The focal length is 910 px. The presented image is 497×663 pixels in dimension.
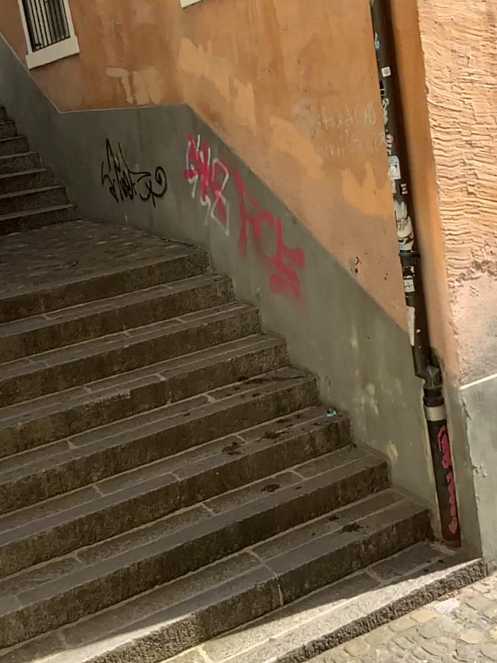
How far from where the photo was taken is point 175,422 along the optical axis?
16.5 feet

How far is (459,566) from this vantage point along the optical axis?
4.38 metres

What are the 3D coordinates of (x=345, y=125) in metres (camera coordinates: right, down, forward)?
(0.48, -1.02, 4.43)

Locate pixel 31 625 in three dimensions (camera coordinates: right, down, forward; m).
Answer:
(-0.93, 1.26, 4.02)

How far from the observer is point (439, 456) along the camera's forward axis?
444 centimetres

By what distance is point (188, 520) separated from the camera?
4490mm

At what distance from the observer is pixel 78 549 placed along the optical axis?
436 cm

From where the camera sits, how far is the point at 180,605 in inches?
162

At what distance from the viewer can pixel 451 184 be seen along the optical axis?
4.05 meters

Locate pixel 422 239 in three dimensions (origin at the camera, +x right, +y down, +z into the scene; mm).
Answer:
(786, -415, 4064)

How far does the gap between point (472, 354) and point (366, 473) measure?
976 millimetres

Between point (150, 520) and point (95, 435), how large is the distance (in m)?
0.61

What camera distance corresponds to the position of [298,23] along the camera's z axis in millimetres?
4606

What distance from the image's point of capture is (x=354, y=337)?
4.79m
